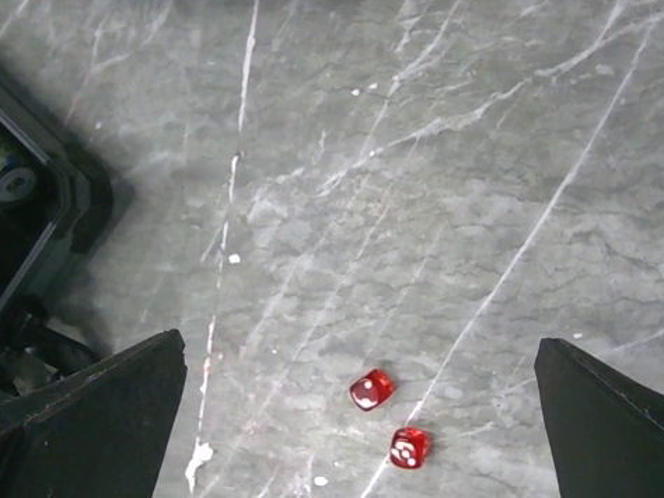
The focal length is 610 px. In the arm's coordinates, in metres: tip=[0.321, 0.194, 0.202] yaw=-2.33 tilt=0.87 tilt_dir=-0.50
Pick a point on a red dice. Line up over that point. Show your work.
Red dice: at (408, 445)
Going straight down, the gripper lands at: (473, 292)
Offset right in the image ≈ -0.032 m
Offset up in the image ≈ -0.083 m
Image right, in the arm's axes = (cos(yaw), sin(yaw)) = (cos(-2.33), sin(-2.33)) = (-0.688, -0.725)
Image up, in the arm's axes = (-sin(yaw), cos(yaw)) = (0.725, -0.688)
Move = offset right × image right + offset up × image up = -0.032 × (-0.688, -0.725) + (-0.083) × (0.725, -0.688) = (-0.038, 0.080) m
Target = tip + move = (0.321, 0.194) + (-0.038, 0.080) = (0.283, 0.274) m
Distance to move = √((-0.038)² + 0.080²) = 0.089 m
Lined up to begin with (within 0.02 m)? 0.089 ≥ 0.02, so no
